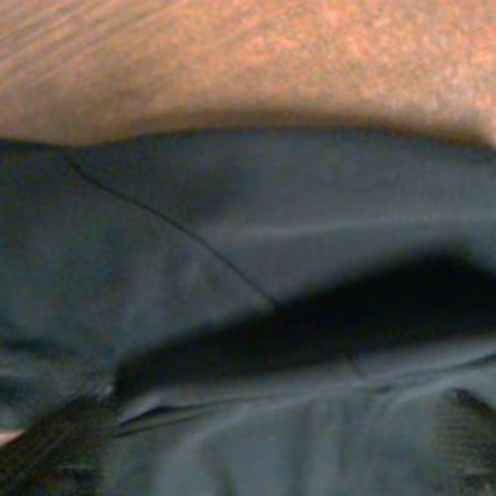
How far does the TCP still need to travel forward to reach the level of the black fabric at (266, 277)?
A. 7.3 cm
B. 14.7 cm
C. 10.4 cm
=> C
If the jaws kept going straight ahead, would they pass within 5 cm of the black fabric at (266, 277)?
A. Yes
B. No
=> A
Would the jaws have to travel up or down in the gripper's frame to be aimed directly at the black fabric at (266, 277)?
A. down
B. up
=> A
